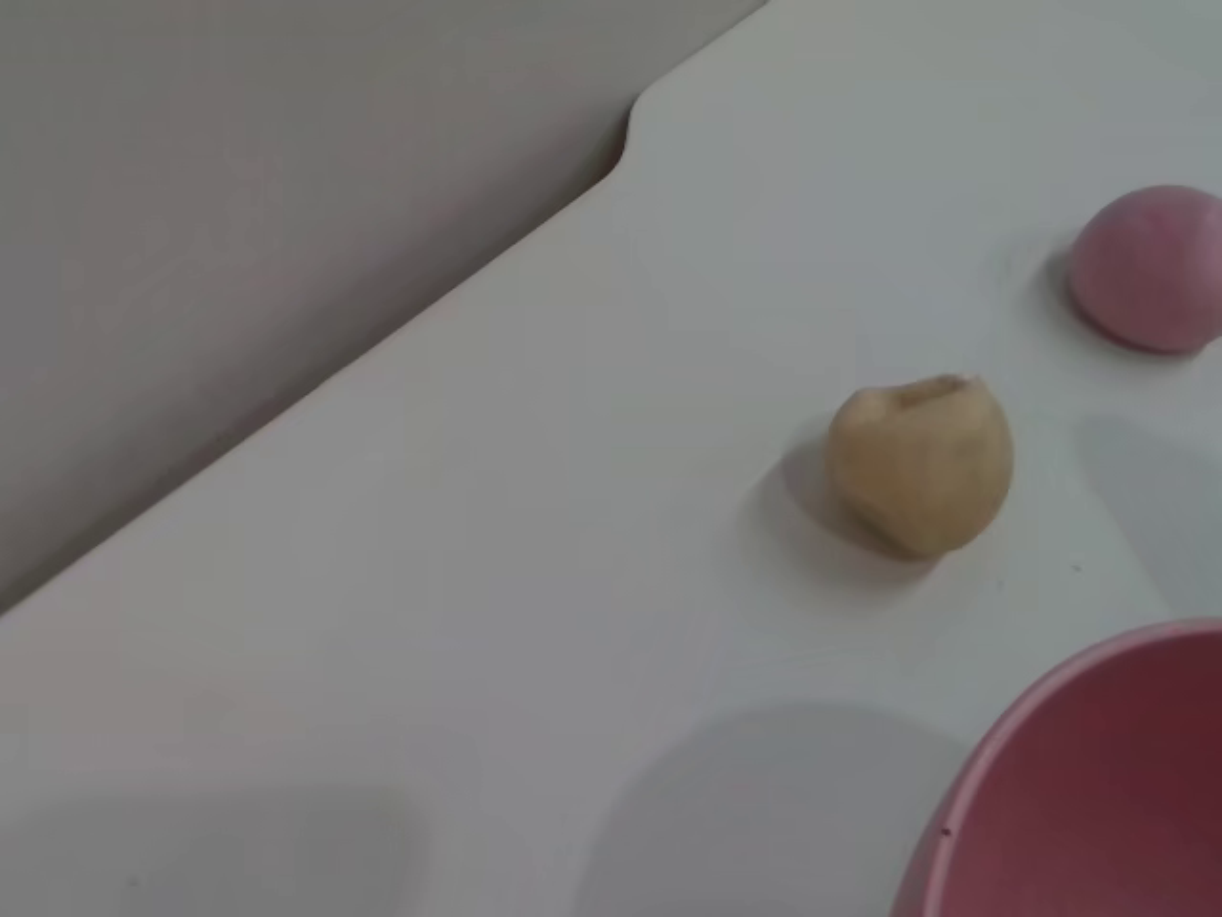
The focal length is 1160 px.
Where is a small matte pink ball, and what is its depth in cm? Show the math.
Position in the image: (1150, 266)
Edges: (1137, 190), (1137, 350)
Span in the image = 350 - 190 = 160 px
True span ≈ 6.0 cm
Depth = focal length * true span / span in the image = 1160 * 6.0 / 160 = 43.5 cm
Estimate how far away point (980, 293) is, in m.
0.454
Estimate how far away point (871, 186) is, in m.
0.486
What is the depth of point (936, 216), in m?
0.478
